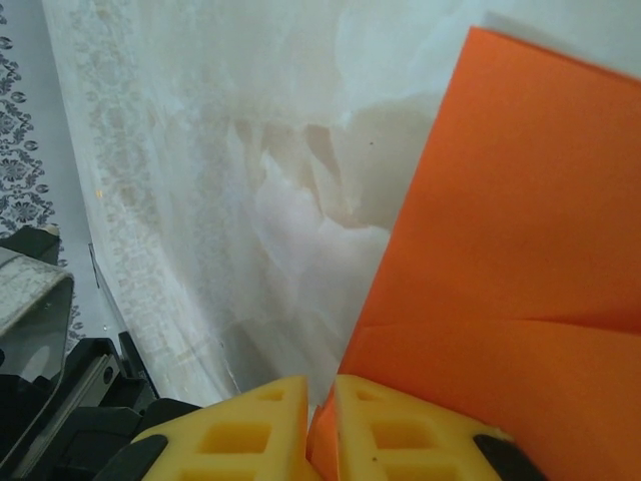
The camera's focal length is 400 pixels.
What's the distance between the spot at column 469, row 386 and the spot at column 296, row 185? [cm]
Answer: 5.9 centimetres.
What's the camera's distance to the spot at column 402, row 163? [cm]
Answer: 7.0 centimetres.
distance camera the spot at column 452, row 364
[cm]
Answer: 6.9 centimetres.
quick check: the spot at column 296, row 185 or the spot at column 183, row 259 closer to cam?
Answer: The spot at column 296, row 185.
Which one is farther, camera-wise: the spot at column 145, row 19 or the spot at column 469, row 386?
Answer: The spot at column 145, row 19.
